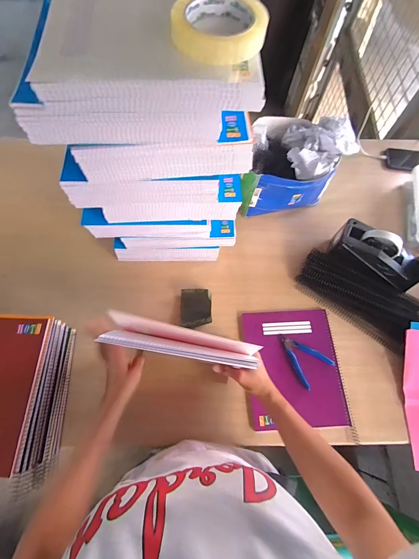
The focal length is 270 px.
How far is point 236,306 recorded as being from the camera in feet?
2.15

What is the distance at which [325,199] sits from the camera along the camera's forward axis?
2.636 ft

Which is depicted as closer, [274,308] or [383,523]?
[383,523]

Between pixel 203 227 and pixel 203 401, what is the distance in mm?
376

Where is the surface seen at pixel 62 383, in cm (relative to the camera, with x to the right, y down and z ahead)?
(-30.5, 21.7, 53.8)

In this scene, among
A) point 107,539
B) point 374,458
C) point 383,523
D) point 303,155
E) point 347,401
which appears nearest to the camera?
point 107,539

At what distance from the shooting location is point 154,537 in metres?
0.20

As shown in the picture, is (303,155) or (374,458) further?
(374,458)

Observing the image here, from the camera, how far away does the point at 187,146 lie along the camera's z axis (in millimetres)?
384

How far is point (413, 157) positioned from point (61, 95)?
117.5cm

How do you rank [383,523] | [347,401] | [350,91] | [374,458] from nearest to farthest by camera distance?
[383,523] < [347,401] < [374,458] < [350,91]

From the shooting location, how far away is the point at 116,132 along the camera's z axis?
0.35 m

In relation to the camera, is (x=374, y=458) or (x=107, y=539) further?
(x=374, y=458)

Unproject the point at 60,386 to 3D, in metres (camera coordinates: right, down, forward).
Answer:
(-0.305, 0.218, 0.528)

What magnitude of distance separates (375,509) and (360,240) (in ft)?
1.66

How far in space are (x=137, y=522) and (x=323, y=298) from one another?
23.84 inches

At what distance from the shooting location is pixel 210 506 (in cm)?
21.6

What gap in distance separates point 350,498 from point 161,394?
37.3cm

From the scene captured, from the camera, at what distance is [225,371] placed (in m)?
0.51

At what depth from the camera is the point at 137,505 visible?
22.0cm

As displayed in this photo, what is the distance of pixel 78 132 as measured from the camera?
347 mm

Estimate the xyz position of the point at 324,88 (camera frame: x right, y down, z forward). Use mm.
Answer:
(741, -1225, 1859)

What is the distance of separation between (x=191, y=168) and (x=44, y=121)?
19.6 cm
